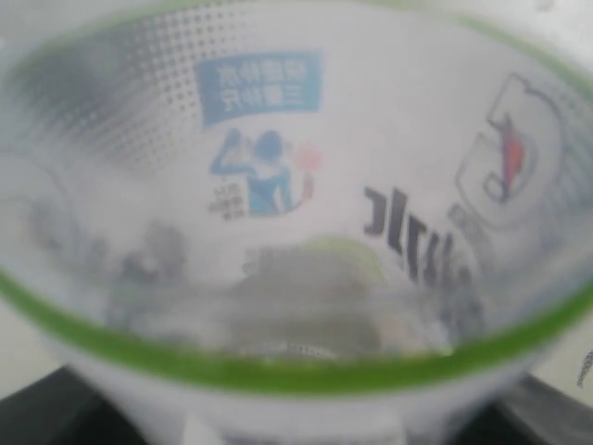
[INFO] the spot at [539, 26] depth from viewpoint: 0.273 metres
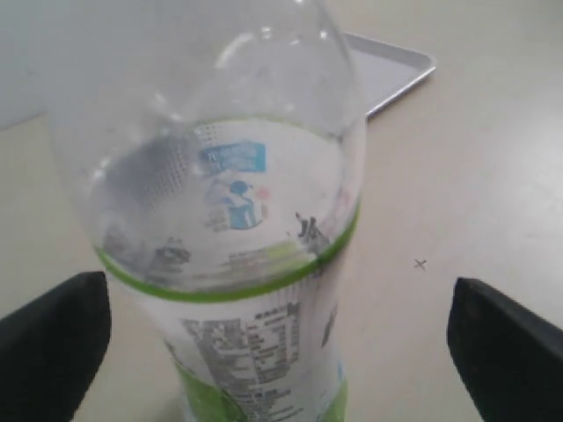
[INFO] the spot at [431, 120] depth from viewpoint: 0.394 metres
